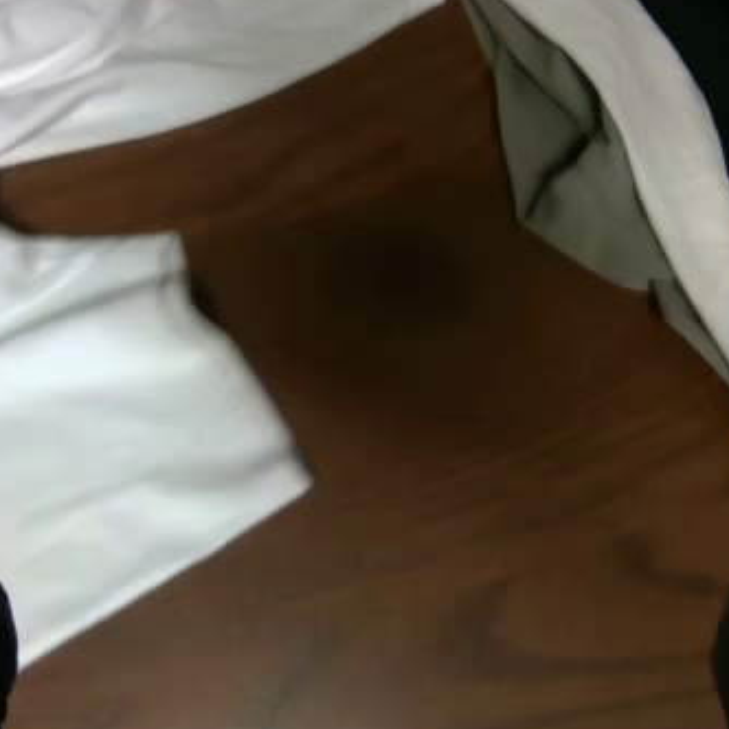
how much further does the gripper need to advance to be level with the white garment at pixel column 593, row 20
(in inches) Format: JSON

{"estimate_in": 10.5}

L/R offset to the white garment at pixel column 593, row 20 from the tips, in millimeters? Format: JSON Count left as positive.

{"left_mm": -97}

